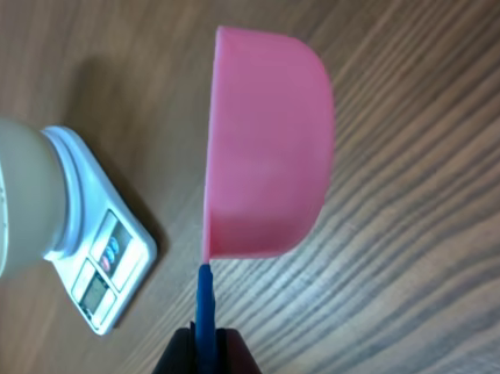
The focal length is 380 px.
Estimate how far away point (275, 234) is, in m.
0.104
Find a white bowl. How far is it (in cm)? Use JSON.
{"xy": [7, 184], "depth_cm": 30.1}
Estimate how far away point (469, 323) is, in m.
0.182
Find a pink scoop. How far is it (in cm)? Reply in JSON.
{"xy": [271, 143], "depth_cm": 9.6}
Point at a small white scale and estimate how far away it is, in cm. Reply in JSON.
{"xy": [102, 254], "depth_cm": 36.8}
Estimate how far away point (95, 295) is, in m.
0.392
